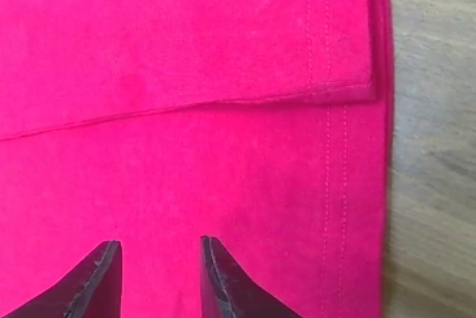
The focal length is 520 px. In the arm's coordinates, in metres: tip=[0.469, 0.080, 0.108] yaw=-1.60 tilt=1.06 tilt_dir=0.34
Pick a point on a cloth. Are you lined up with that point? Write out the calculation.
Cloth: pixel (181, 82)
Going straight down, the gripper lands at: (263, 238)
Offset right in the image ≈ -0.032 m
Offset up in the image ≈ 0.067 m
Image right, in the arm's axes = (cos(yaw), sin(yaw)) = (cos(-1.60), sin(-1.60)) = (-0.029, -1.000)
Image up, in the arm's axes = (-sin(yaw), cos(yaw)) = (1.000, -0.029)
Move = offset right × image right + offset up × image up = -0.032 × (-0.029, -1.000) + 0.067 × (1.000, -0.029) = (0.068, 0.030) m
New position = tip + move = (0.469, 0.080) + (0.068, 0.030) = (0.537, 0.110) m
Distance to move = √(0.068² + 0.030²) = 0.074 m
Lined up (within 0.02 m)? 0.074 ≥ 0.02, so no
